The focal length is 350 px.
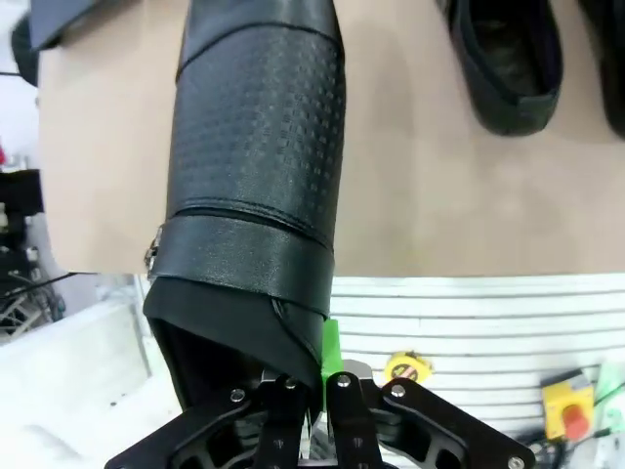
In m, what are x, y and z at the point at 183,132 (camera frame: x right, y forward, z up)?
(-0.045, 0.114, 0.037)

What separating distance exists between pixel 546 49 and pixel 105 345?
1.896 meters

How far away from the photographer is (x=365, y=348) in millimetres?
510

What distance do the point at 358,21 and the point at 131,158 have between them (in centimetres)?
32.1

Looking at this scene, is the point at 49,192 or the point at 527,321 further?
the point at 49,192

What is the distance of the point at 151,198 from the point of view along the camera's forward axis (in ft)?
1.349

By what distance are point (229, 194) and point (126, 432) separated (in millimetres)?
496

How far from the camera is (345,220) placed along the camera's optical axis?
338 mm

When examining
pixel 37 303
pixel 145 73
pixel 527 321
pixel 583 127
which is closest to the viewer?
pixel 583 127

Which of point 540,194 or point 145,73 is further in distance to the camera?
point 145,73

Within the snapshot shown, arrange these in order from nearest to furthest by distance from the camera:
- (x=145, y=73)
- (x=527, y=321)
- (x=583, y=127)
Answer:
(x=583, y=127)
(x=145, y=73)
(x=527, y=321)

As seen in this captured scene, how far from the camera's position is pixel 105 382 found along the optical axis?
1.458 metres

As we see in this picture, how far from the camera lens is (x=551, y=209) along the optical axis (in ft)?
0.885

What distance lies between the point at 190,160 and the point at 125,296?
75.57 inches

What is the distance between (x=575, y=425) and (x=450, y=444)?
0.436 meters

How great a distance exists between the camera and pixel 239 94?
0.343ft

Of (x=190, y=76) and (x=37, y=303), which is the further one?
(x=37, y=303)

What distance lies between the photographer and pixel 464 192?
0.295 m

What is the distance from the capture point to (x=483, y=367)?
0.454m

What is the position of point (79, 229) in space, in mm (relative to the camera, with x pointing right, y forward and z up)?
(-367, 476, 17)

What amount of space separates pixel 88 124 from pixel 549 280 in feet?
2.250

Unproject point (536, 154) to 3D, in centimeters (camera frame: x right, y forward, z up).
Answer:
(20.0, 26.5, 7.6)

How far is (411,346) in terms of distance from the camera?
48.5 cm
